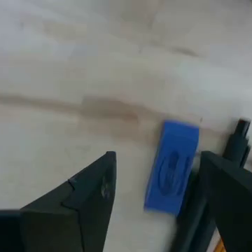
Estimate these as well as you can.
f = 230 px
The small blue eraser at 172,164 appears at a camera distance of 13.0 centimeters.
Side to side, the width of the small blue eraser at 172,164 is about 2.2 centimeters.
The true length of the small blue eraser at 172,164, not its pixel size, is 5.3 centimeters.
